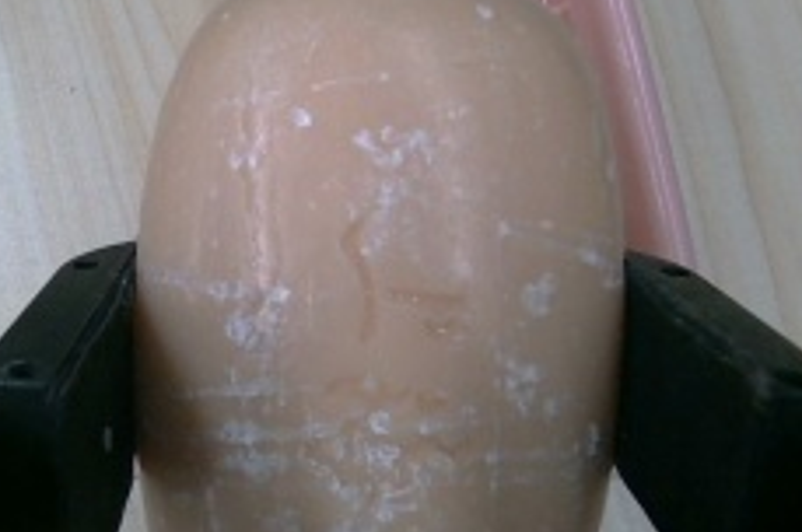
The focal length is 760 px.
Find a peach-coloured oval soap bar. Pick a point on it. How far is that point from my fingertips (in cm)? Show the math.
Where the fingertips would meet: at (352, 296), depth ≈ 11.2 cm
Peach-coloured oval soap bar: at (379, 320), depth ≈ 7.1 cm
Ahead = object depth - fingertip depth = 7.1 - 11.2 = -4.1 cm
Right of the fingertips ≈ -0.1 cm
Down from the fingertips ≈ -0.1 cm
Straight-line distance = √(ahead² + right² + down²) = √((-4.1)² + (-0.1)² + (-0.1)²) = 4.1 cm
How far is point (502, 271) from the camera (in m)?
0.07
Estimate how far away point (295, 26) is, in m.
0.08
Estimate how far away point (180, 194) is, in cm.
7.8
